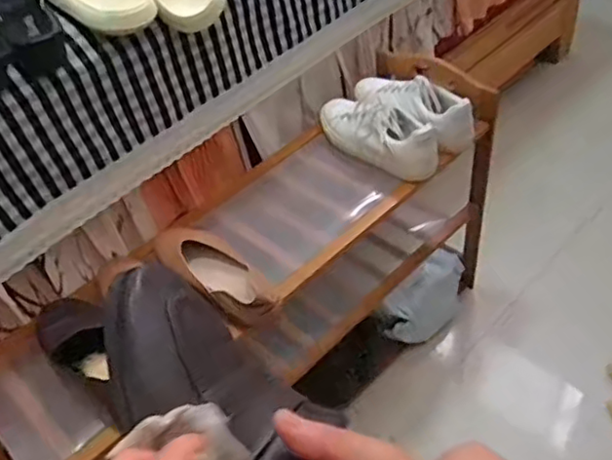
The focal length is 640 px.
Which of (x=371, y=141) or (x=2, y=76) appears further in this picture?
(x=371, y=141)

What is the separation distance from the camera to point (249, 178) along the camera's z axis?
3.578 ft

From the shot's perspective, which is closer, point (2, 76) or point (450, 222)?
point (2, 76)

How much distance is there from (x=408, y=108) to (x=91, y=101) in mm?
492

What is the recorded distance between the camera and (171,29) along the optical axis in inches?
34.22

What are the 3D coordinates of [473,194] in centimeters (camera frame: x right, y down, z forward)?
(31.8, -6.8, 122.0)

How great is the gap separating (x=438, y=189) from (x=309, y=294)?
14.13 inches

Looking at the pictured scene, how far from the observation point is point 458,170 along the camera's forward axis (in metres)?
1.204

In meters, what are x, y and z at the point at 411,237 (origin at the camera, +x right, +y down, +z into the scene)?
(0.197, 0.014, 1.190)

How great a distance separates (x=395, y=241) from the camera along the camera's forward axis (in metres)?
1.169

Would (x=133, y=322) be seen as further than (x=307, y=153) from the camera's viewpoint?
No

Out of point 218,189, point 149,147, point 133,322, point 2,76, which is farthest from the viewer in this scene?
point 218,189

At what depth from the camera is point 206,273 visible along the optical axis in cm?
84.7

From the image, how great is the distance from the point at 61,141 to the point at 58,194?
71mm

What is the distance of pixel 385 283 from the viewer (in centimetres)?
115.5

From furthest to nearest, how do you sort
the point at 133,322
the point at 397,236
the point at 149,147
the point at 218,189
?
the point at 397,236 > the point at 218,189 > the point at 149,147 > the point at 133,322

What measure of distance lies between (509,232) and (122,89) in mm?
1564

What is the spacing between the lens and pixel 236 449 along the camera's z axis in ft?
0.861

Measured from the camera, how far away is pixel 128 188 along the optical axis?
92.5 centimetres

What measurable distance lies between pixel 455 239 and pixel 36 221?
0.787 meters

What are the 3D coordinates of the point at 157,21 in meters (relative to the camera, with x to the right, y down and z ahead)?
(-0.198, -0.277, 0.853)

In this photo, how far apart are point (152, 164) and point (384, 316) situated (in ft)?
1.708

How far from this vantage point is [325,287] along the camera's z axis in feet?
3.447
